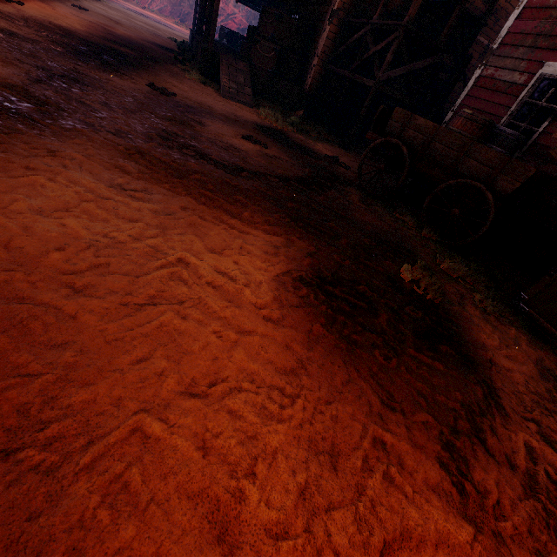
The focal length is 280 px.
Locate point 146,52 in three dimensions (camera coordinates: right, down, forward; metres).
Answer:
(-4.94, -8.46, 10.43)

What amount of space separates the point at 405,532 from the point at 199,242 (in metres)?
2.49

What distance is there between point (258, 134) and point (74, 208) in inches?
217

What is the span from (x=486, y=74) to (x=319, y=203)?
613 cm

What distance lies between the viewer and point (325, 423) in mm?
1723

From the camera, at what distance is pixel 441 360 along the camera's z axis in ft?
8.57

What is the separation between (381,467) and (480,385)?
1552mm

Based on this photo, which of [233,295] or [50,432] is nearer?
[50,432]

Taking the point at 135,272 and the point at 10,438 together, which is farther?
the point at 135,272

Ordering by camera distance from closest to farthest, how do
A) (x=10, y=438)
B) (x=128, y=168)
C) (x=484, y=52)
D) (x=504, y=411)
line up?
1. (x=10, y=438)
2. (x=504, y=411)
3. (x=128, y=168)
4. (x=484, y=52)

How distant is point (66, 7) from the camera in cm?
1230

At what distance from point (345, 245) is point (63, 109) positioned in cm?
441

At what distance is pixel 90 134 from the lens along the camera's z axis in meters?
3.63

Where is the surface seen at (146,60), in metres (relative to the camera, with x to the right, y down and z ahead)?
(-4.37, -7.22, 9.23)

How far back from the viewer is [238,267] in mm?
2572

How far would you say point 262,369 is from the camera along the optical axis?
1859mm

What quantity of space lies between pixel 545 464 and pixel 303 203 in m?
3.82

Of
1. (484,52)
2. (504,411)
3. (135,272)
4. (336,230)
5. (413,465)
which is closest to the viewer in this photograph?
(413,465)

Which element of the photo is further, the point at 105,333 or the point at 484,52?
the point at 484,52

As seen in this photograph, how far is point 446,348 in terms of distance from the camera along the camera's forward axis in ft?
8.98

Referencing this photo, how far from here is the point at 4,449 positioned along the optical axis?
3.78 feet

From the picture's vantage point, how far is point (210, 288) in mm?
2248

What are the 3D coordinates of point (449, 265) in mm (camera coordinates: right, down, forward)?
(2629, -207, 4281)
